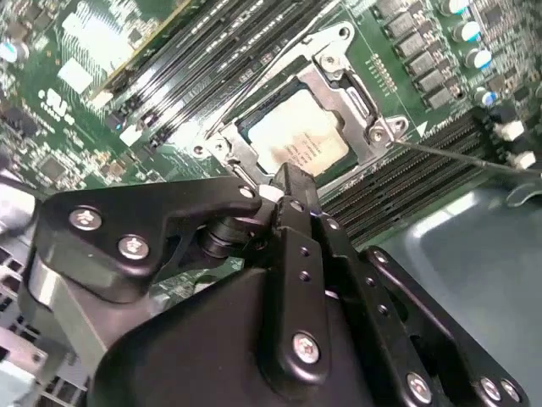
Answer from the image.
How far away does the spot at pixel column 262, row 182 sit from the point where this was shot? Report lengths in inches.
7.5 inches
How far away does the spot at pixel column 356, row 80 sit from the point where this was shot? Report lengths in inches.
6.4 inches
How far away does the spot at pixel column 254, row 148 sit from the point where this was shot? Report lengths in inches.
7.2 inches
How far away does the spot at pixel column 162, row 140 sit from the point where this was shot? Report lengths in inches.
7.1 inches
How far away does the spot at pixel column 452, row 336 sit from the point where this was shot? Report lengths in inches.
3.6 inches
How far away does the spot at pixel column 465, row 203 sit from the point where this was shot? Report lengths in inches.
8.0 inches
